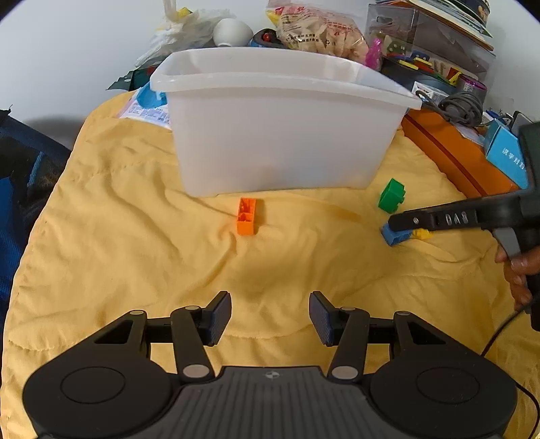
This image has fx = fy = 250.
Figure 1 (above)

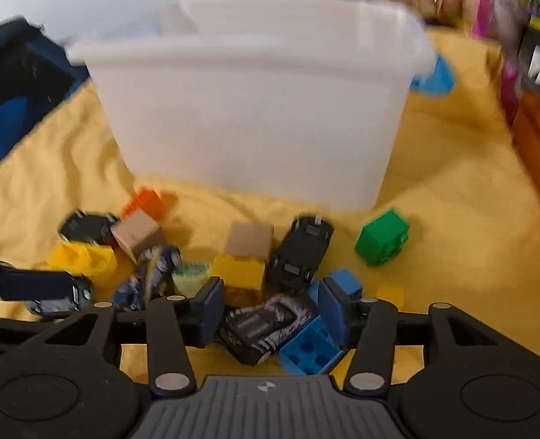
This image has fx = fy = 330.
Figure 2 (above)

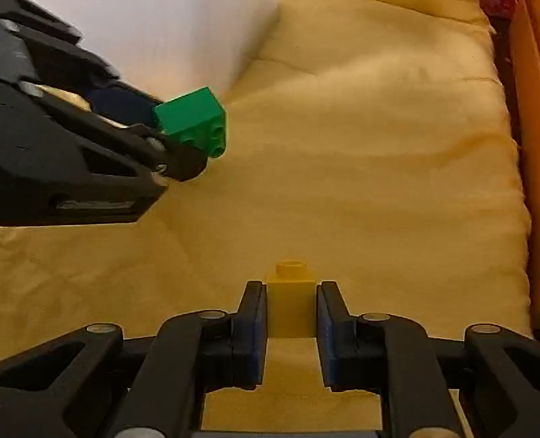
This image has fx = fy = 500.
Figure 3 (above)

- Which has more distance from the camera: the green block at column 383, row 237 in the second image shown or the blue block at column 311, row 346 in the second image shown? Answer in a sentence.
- That would be the green block.
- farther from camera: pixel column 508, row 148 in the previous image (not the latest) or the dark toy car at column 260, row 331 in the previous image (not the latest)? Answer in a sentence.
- I'd go with pixel column 508, row 148 in the previous image (not the latest).
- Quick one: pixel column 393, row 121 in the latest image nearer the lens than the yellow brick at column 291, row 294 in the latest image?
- No
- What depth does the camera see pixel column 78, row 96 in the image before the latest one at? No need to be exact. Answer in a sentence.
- Pixel column 78, row 96 in the image before the latest one sits about 395 millimeters away.
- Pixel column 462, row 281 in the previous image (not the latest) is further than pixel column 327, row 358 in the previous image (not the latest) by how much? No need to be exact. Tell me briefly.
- Estimated 41 millimeters.
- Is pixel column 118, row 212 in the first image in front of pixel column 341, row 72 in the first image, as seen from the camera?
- Yes
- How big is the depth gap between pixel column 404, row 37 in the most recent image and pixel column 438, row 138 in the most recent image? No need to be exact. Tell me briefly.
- Close to 69 millimeters.
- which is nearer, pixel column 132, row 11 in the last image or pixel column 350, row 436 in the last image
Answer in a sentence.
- Pretty sure it's pixel column 350, row 436 in the last image.
